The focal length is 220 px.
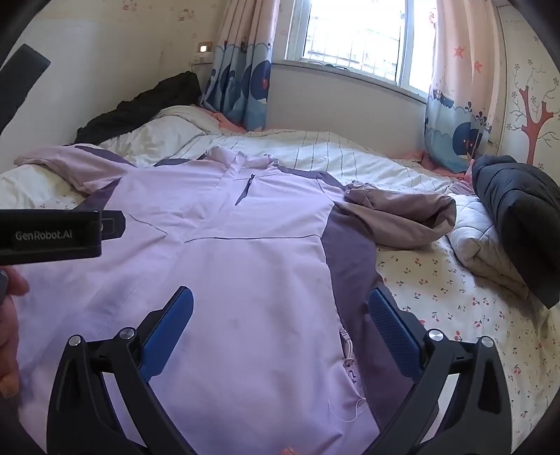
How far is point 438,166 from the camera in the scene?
94.4 cm

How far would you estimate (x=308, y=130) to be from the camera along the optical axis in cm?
106.7

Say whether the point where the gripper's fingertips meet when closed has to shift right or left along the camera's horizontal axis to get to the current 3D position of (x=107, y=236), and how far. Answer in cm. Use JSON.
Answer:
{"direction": "left", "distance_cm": 11.1}

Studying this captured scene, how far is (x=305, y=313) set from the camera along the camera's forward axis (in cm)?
17.8

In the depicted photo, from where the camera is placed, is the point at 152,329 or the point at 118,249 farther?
the point at 118,249

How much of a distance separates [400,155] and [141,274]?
1328mm

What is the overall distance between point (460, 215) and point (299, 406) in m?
0.469

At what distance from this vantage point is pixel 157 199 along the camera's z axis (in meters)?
0.355

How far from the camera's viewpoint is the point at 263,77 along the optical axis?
85.2 cm

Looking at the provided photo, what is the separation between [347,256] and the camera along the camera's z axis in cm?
27.6

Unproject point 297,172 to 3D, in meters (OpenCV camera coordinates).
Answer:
(0.049, -0.146, 0.550)

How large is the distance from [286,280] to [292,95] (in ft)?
3.523

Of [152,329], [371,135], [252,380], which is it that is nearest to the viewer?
[152,329]

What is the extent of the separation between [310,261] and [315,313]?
73mm

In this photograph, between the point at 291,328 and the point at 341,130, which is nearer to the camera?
the point at 291,328

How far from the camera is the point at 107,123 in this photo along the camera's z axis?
0.565m

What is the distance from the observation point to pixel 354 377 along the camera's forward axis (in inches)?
5.56

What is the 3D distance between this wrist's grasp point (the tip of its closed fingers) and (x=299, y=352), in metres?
0.064

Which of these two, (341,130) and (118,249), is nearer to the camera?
(118,249)

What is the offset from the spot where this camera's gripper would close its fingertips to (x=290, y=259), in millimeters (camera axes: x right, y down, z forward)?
(12, -1, 111)

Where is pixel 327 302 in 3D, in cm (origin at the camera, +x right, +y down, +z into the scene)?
(5.0, 7.6, 20.8)

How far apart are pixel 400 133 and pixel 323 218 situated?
42.07 inches

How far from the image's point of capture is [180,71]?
950mm

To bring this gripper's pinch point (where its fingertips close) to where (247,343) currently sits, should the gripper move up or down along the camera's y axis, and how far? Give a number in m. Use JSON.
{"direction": "down", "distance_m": 0.054}

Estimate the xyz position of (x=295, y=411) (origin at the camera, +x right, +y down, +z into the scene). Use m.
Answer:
(0.012, 0.123, 0.106)

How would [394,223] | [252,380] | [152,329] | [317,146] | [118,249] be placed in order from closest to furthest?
[152,329] → [252,380] → [118,249] → [394,223] → [317,146]

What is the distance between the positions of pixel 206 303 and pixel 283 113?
1090 millimetres
